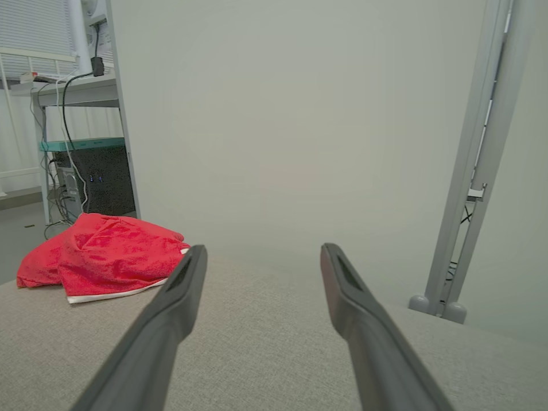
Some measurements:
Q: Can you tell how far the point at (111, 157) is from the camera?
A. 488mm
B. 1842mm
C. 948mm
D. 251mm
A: B
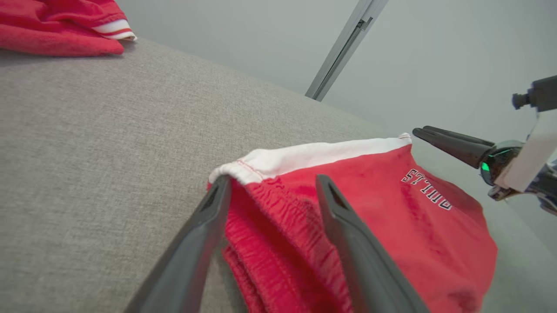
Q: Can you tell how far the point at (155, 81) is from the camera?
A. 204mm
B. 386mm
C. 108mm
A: A
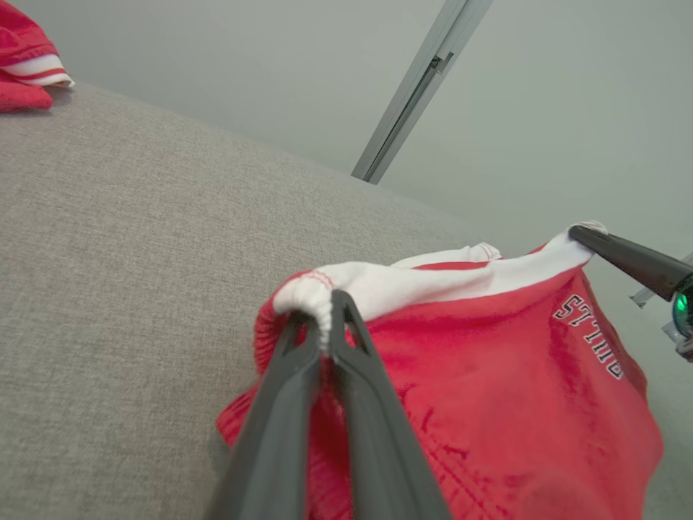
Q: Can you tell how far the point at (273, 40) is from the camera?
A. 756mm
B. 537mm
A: B
